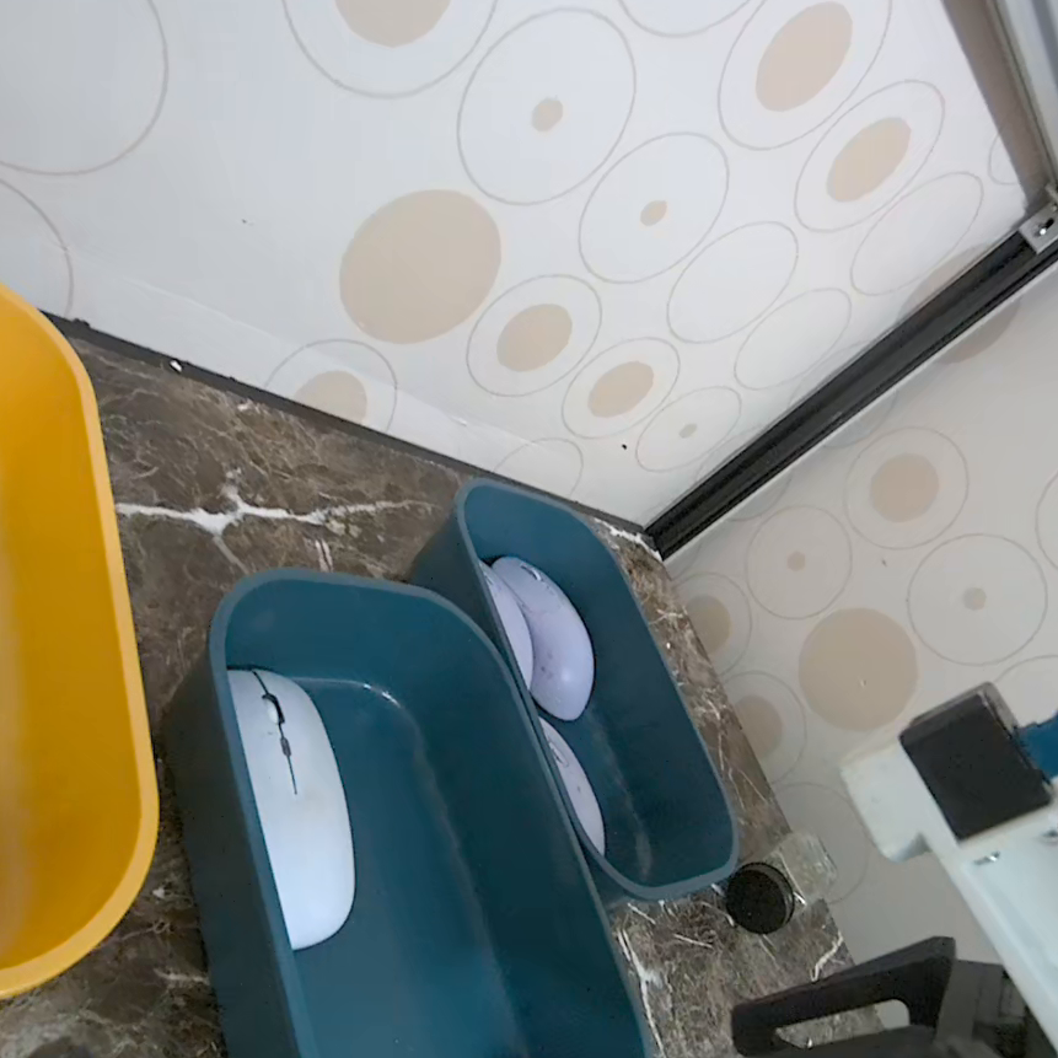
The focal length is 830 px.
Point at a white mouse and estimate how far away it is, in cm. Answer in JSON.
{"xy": [285, 741], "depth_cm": 33.9}
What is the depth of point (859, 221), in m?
0.608
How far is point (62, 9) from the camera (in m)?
0.340
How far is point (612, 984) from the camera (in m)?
0.354
